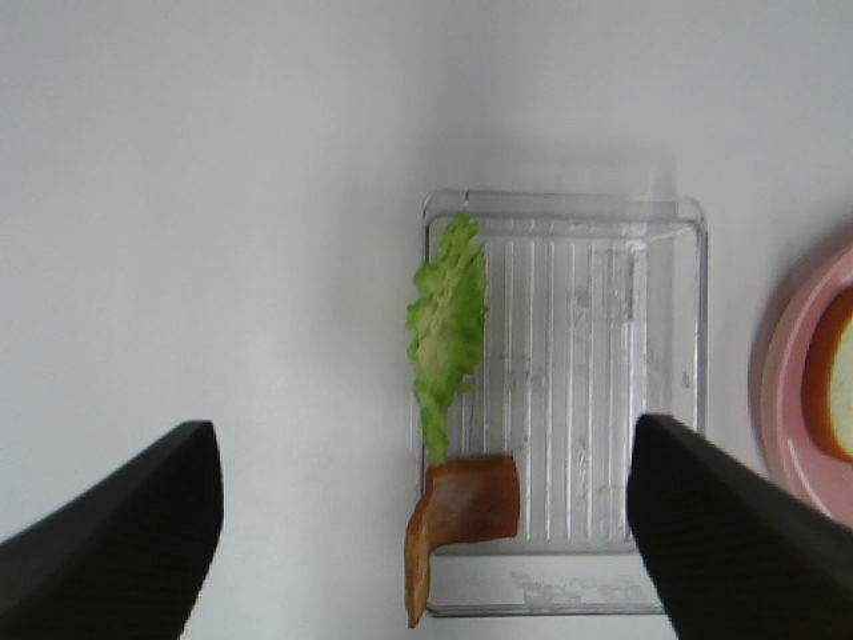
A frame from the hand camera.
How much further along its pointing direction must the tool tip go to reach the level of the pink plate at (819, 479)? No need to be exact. about 19 cm
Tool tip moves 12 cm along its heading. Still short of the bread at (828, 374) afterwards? yes
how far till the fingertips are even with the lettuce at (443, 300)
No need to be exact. about 18 cm
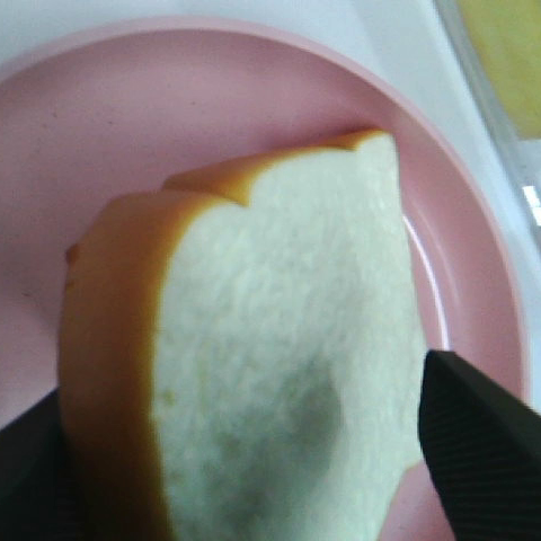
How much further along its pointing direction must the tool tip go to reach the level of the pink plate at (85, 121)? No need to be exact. about 5 cm
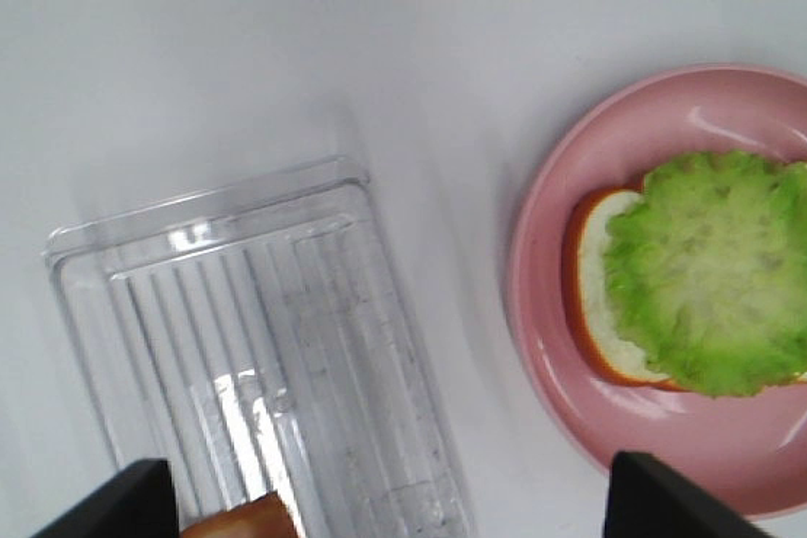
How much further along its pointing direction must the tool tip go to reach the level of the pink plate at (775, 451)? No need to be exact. about 20 cm
